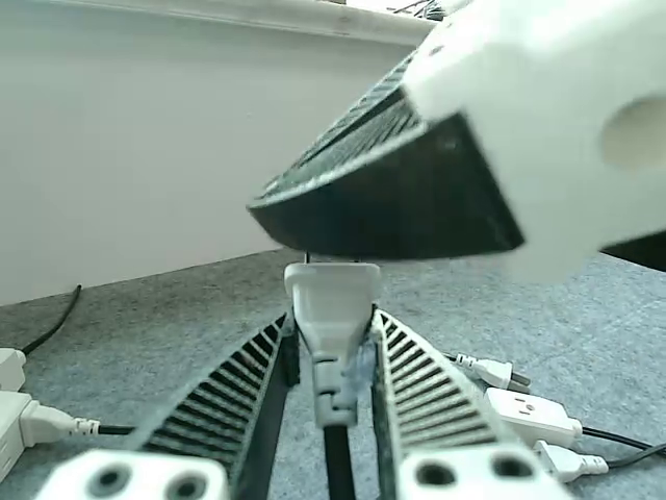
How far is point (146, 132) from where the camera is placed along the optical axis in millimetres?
422

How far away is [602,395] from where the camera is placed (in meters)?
0.338

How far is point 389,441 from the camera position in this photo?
0.084 m

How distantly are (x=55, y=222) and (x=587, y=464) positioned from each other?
434 mm

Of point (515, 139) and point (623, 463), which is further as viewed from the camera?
point (623, 463)

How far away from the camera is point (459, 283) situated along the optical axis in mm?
502

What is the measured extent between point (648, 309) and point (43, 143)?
57.6cm

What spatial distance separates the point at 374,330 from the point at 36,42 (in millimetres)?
372

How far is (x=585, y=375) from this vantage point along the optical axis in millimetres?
360

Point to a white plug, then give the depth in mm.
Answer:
(331,302), 125 mm

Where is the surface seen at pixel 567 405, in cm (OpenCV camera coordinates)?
(16.2, 10.7, 32.5)

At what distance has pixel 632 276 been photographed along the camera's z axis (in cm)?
54.8

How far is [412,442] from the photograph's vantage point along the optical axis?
0.271ft

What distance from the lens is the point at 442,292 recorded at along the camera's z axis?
48.0 centimetres

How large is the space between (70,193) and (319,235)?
0.388 metres

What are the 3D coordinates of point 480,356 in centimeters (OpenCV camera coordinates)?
(11.7, 8.4, 37.4)

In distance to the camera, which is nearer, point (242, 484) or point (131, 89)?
point (242, 484)

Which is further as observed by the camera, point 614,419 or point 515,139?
point 614,419
